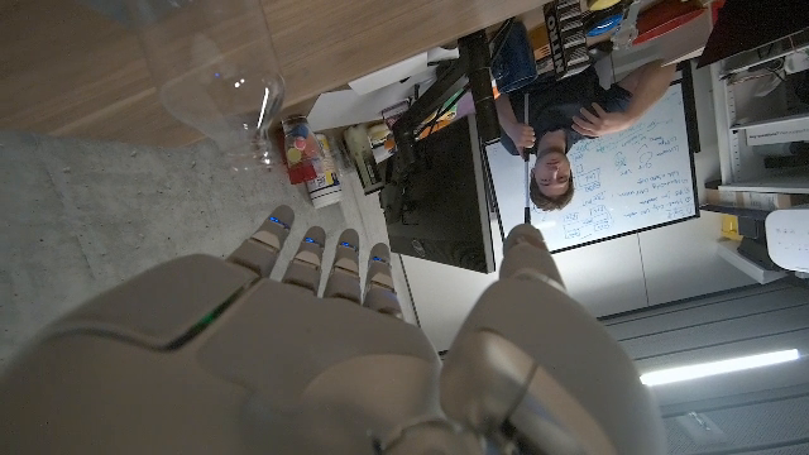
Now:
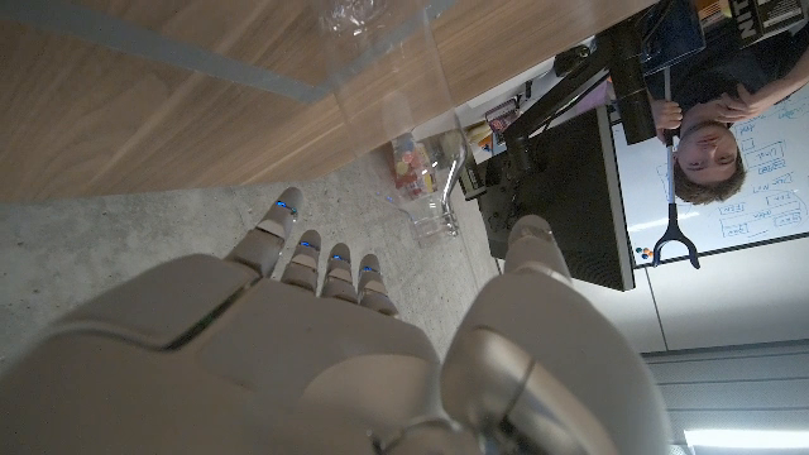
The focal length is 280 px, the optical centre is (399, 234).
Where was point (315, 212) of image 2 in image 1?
[176, 186]
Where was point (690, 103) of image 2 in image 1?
[544, 130]
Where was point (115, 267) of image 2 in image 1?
out of view
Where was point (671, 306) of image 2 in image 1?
hidden
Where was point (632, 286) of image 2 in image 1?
[494, 269]
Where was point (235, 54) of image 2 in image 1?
out of view
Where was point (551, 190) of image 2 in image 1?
[436, 187]
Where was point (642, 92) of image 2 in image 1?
[491, 100]
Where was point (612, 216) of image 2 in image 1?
[479, 210]
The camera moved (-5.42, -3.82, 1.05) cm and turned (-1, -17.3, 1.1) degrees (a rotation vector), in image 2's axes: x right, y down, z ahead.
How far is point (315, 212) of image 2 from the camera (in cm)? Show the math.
In image 1: (176, 186)
Lens distortion: small
Corrected for the turn = (176, 186) rotated by (1, 17.3, -1.1) degrees = (289, 192)
Disparity in x = 289 - 315 = -26 px
Pixels from centre = 289 - 399 = -110 px
Depth = (focal length * move right - pixels from centre * move ahead) / disparity = (280 * (-5.42) - (-110) * 1.05) / (-26) = (-1517.6 - (-115.5)) / (-26) = -1402.1 / (-26) = 53.9 cm
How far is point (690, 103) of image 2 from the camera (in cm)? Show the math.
In image 1: (544, 130)
Lens distortion: small, but non-square pixels can throw off triangulation
Depth by eye: about 102.2 cm
